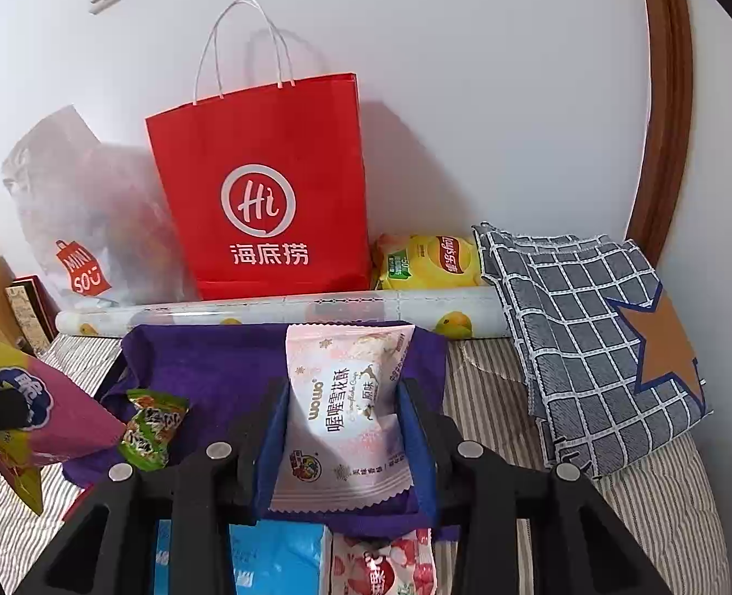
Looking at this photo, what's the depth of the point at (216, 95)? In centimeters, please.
around 34.4 centimeters

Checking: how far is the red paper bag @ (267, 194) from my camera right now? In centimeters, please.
around 32.2 centimeters

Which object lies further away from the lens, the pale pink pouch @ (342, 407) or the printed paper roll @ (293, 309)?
the printed paper roll

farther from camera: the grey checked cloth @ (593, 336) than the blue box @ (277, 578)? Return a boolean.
true

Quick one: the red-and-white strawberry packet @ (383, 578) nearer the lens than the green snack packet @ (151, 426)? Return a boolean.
true

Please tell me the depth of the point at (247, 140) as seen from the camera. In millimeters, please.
around 285 millimeters

